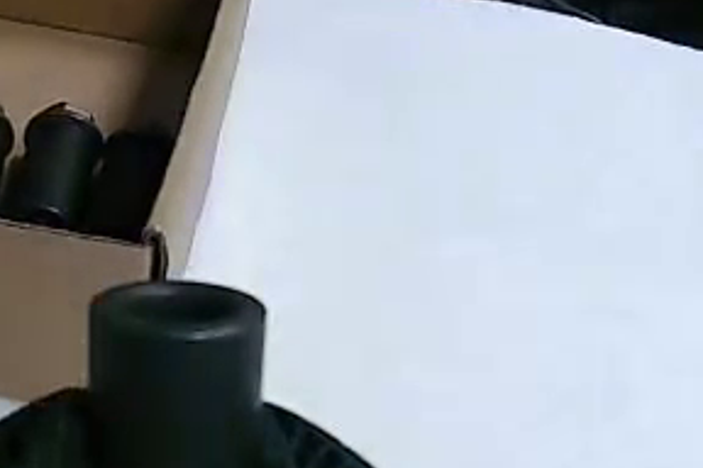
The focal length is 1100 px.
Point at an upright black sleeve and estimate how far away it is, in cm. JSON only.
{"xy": [174, 388], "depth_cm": 11.9}
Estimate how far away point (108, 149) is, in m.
0.292
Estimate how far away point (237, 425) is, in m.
0.124
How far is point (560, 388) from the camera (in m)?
0.272
